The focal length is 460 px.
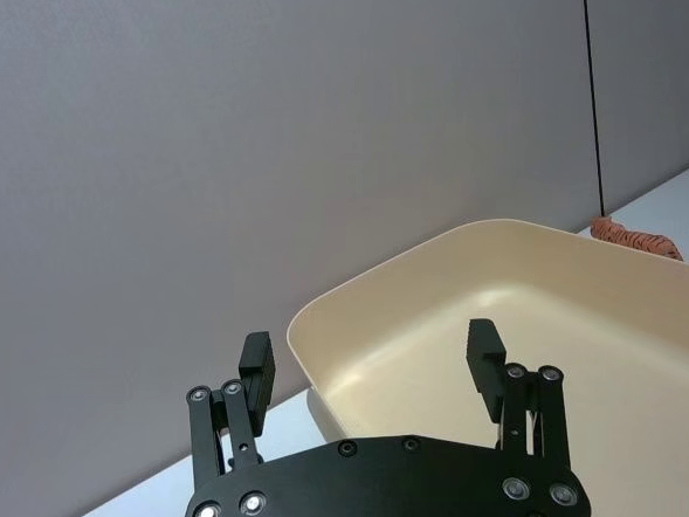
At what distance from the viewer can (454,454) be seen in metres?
0.121

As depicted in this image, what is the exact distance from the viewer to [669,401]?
312 mm

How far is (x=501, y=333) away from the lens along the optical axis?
405mm

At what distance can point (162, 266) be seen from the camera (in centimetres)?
33.7

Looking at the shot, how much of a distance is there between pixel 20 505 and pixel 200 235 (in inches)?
9.38

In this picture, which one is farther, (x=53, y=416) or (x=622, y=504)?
(x=53, y=416)

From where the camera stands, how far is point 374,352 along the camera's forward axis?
1.371 feet

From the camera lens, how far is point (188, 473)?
37.2 centimetres

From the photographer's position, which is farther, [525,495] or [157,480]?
[157,480]

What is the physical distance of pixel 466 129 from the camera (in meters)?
0.434

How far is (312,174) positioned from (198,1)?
0.472 feet

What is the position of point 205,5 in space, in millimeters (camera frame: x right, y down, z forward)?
(-92, -168, 302)

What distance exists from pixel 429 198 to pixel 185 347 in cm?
25.4

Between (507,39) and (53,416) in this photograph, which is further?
(507,39)

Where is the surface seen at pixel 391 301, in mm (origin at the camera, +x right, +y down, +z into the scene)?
(43, 39, 426)

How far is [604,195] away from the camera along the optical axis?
1.840ft

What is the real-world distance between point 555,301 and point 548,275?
0.080ft
